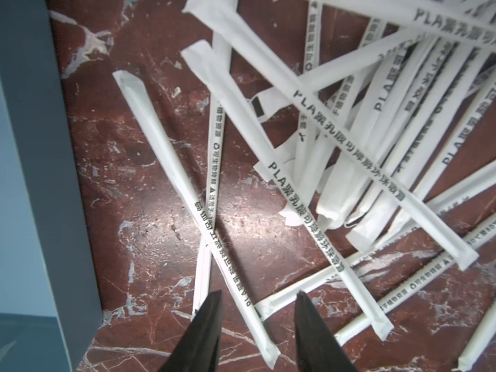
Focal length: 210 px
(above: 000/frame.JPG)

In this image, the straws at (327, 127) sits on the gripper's right.
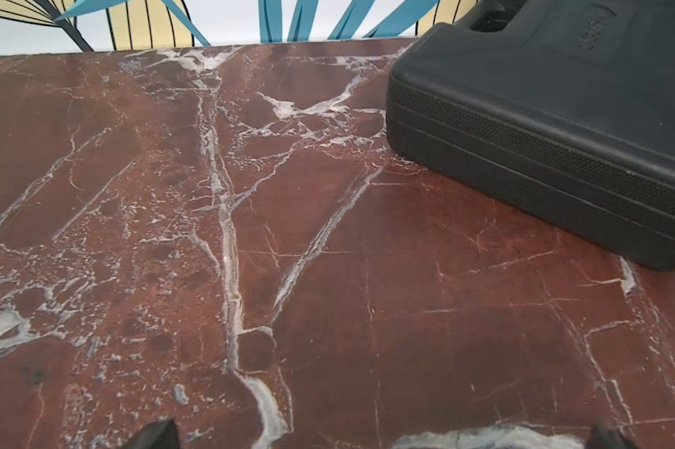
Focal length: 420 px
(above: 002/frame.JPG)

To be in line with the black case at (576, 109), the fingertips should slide 0.106 meters right.
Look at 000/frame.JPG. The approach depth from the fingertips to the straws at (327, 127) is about 0.060 meters.
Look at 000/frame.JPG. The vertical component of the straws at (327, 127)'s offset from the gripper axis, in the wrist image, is 0.061 meters up.
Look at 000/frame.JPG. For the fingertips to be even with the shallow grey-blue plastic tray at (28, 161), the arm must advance 0.045 meters.
